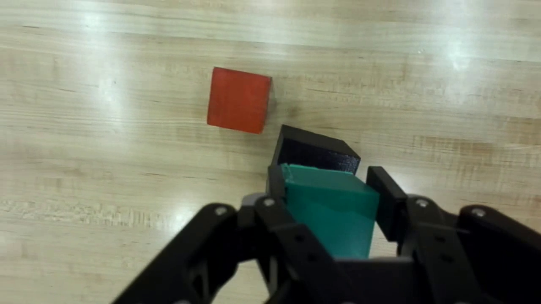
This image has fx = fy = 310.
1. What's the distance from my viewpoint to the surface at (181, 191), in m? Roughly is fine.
0.34 m
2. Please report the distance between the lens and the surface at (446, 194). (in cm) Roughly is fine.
33 cm
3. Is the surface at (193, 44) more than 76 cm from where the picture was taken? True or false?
false
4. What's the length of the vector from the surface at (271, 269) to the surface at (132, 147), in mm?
277 mm
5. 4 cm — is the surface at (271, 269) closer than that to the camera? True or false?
false
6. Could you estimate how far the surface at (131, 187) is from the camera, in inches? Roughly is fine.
14 in
